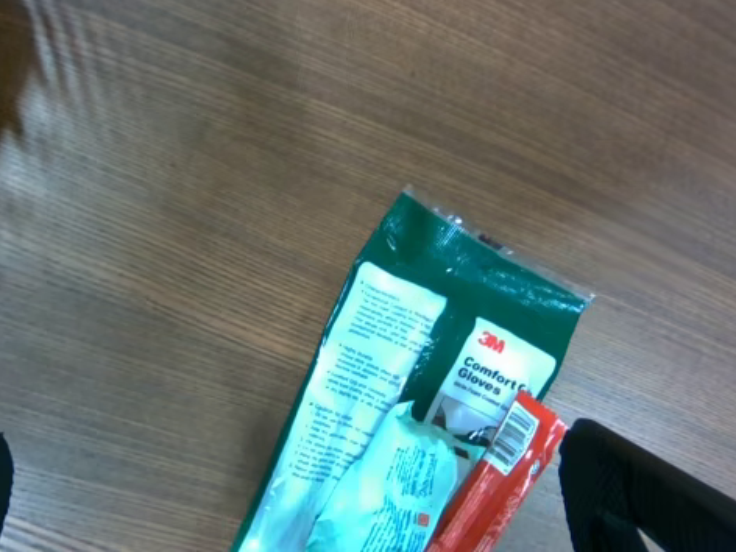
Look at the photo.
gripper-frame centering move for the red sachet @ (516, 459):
4 inches right, then 4 inches down
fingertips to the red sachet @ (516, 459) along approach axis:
4 inches
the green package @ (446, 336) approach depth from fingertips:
6 inches
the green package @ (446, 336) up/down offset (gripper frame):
3 inches down
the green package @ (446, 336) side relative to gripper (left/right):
Right
